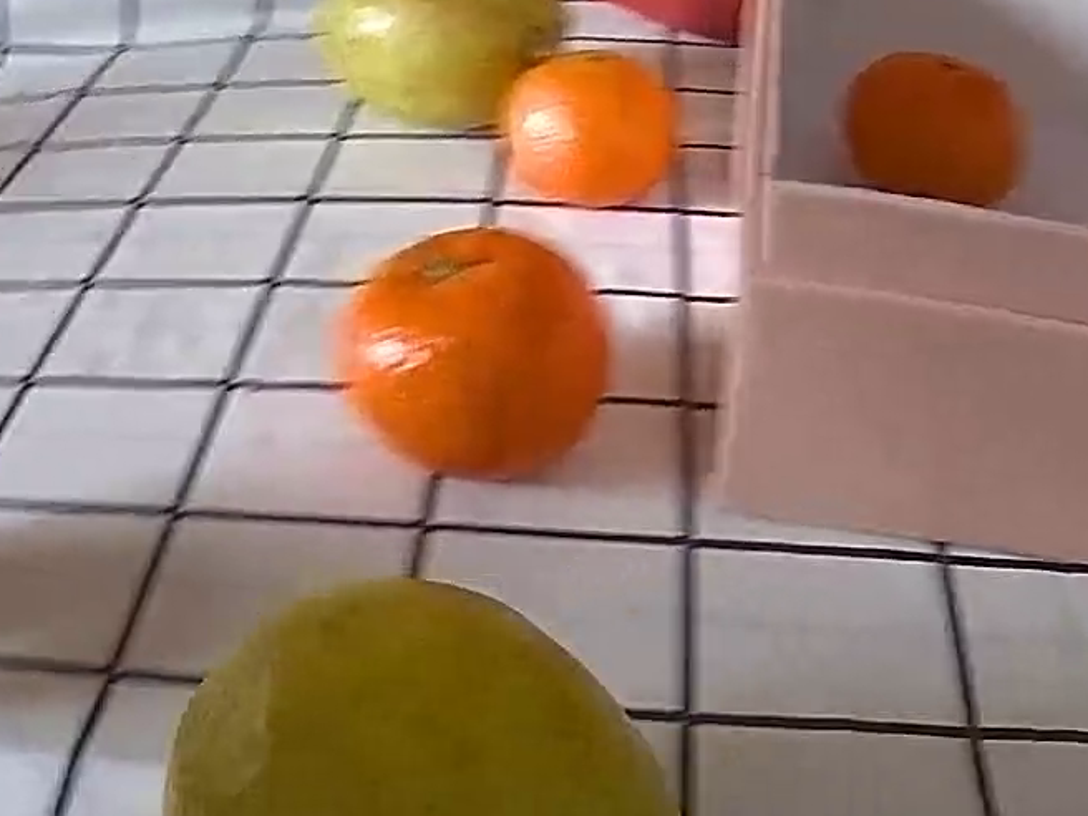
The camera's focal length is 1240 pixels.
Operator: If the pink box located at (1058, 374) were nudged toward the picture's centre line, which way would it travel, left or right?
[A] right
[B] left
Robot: B
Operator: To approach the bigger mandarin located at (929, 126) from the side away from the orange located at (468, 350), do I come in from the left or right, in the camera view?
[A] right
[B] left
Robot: A
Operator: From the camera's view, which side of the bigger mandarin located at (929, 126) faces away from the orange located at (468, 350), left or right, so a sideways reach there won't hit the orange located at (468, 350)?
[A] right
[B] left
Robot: A
